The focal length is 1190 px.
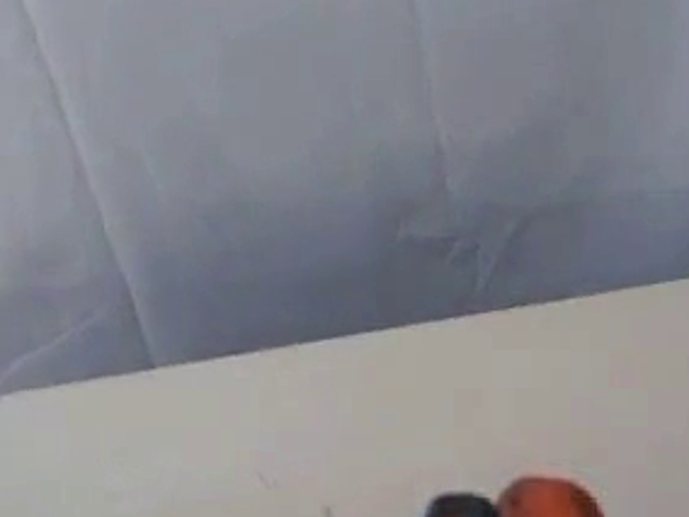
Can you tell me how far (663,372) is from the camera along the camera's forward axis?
2.256 feet

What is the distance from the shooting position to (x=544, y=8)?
790mm

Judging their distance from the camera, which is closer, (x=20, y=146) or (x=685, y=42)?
(x=685, y=42)

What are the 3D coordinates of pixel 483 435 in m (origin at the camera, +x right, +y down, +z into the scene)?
(0.078, 0.100, 0.668)

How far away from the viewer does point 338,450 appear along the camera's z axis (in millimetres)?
682

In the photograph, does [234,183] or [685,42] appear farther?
[234,183]

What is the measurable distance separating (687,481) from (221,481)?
256mm

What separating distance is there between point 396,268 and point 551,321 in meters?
0.16

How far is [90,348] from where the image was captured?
3.067ft

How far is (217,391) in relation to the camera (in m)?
0.77

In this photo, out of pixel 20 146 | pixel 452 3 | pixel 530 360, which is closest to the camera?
pixel 530 360

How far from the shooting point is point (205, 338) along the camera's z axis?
925 millimetres

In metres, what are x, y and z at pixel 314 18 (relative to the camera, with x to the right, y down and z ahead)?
(-0.020, -0.160, 0.803)

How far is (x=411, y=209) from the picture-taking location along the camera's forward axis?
0.87 metres

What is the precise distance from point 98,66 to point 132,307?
0.19 metres

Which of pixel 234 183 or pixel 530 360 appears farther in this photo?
pixel 234 183

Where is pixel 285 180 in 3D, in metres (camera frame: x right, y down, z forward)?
(-0.042, -0.055, 0.861)

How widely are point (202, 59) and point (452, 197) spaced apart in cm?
19.7

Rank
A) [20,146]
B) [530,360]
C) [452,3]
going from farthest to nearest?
[20,146] > [452,3] > [530,360]

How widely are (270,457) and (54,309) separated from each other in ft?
0.97

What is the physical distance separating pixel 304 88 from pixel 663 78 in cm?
24.8

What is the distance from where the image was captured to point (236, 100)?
32.85 inches

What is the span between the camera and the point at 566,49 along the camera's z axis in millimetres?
803
